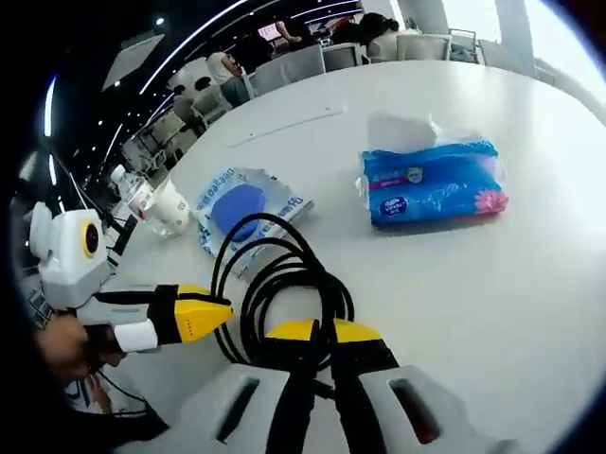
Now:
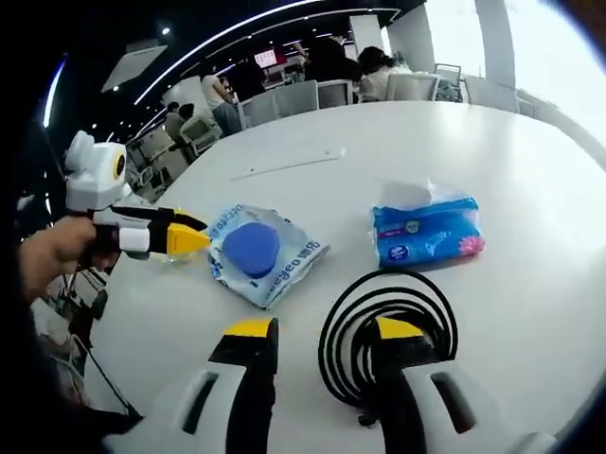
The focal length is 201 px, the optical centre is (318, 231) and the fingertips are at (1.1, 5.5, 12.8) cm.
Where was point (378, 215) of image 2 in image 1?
[369, 160]
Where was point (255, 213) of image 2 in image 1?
[244, 174]
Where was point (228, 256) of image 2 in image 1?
[215, 222]
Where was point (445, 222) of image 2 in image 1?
[456, 171]
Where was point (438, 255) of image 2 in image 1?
[447, 212]
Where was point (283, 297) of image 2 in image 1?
[258, 262]
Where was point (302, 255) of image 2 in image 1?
[282, 213]
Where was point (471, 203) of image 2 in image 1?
[488, 148]
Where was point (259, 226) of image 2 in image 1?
[247, 187]
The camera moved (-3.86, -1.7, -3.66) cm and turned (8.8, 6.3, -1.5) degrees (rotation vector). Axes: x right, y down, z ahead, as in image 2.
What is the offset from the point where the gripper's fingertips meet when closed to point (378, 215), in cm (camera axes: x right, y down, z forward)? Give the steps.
Match in image 1: (369, 160)
Lens distortion: small
Corrected for the turn = (369, 160) rotated by (-8.8, -6.3, 1.5) degrees = (346, 195)
Disparity in x = 346 - 378 = -32 px
Pixels from centre = 346 - 318 = 28 px
Depth = (focal length * move right - pixels from centre * move ahead) / disparity = (201 * (-3.86) - 28 * (-3.66)) / (-32) = (-775.86 - (-102.48)) / (-32) = -673.38 / (-32) = 21.0 cm
Right of the camera ≈ 6.4 cm
Down from the camera ≈ -1.8 cm
From the fingertips = (right, down, depth) - fingertips = (6.4, -1.8, 21.0) - (1.1, 5.5, 12.8) = (5.3, -7.3, 8.2) cm
Would closing now pinch that exact spot? no
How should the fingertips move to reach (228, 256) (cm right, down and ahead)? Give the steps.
Match in image 1: (215, 222)
Lens distortion: too large to triangulate
Estimated depth ≈ 26.8 cm
Right of the camera ≈ -13.1 cm
Down from the camera ≈ 3.7 cm
From the fingertips = (right, down, depth) - fingertips = (-13.1, 3.7, 26.8) - (1.1, 5.5, 12.8) = (-14.2, -1.8, 14.0) cm
Would closing now pinch that exact spot? no
